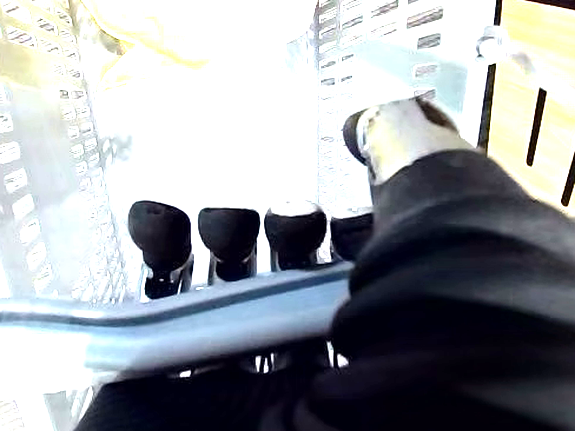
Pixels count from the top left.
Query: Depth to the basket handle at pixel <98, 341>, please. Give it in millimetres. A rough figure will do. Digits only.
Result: 66
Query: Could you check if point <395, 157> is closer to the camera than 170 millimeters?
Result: yes
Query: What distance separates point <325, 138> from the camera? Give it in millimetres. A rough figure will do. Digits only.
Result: 344
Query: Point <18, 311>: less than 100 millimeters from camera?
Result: yes
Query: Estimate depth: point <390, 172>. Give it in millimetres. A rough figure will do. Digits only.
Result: 71
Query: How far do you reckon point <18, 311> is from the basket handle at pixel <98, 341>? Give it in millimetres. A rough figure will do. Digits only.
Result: 17
